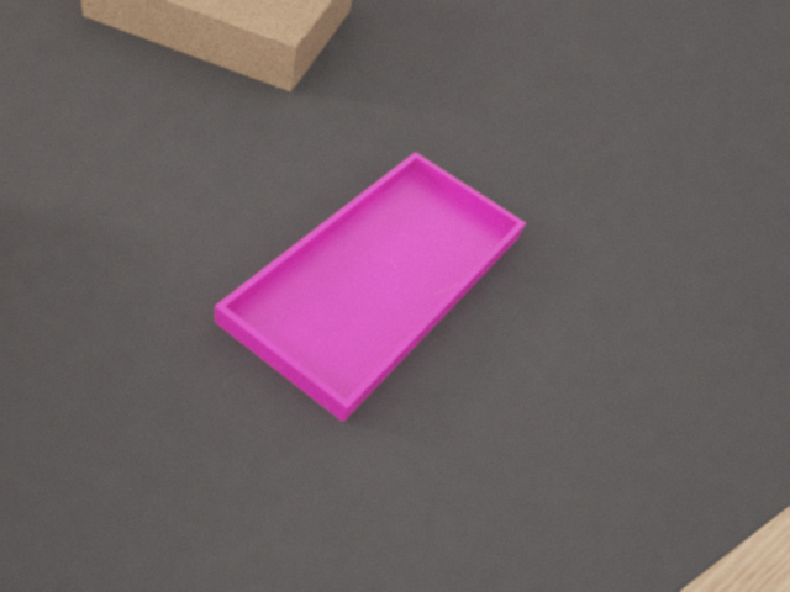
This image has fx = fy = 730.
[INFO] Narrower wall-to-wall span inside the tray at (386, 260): 74 millimeters
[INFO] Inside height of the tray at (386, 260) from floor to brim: 9 millimeters
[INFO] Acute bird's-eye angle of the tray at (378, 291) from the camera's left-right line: 54°
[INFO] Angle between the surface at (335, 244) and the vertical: 90°
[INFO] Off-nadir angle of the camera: 41°
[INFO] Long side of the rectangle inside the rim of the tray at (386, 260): 162 millimeters
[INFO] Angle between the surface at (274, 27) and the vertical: 90°
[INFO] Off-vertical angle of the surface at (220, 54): 0°
